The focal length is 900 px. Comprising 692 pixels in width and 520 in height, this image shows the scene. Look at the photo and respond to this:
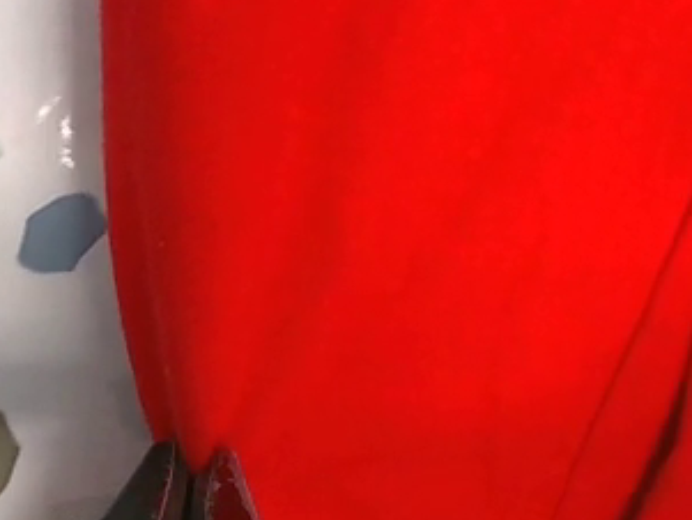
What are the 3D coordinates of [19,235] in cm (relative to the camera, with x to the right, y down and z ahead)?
(-5.2, -0.4, 13.8)

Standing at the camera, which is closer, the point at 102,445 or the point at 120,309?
the point at 120,309

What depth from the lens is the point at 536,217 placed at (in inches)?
6.66

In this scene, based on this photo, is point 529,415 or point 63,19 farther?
point 529,415

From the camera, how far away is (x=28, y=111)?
0.131 metres

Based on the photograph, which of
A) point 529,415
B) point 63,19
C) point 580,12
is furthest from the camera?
point 529,415

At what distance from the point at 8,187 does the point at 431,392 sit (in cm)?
8.7

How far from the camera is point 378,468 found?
0.176 m

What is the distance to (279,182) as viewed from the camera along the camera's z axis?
5.49 inches

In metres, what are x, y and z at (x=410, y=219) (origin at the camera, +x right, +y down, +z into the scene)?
(0.011, -0.007, 0.156)

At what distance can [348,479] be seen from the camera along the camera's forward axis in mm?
173

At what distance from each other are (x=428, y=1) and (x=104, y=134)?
54 millimetres

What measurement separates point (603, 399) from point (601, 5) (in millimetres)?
84

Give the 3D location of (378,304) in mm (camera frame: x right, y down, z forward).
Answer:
(5, 8, 159)

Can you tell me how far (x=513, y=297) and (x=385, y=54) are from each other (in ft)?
0.186

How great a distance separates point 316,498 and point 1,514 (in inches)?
2.35

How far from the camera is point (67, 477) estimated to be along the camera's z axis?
0.161 m

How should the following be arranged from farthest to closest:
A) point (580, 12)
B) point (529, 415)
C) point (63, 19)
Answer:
point (529, 415), point (580, 12), point (63, 19)

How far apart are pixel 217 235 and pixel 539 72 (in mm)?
62

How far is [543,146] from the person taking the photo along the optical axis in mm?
164

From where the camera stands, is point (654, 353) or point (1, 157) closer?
point (1, 157)

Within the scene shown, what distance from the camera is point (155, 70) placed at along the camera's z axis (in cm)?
12.5

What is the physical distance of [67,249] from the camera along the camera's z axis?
0.469ft
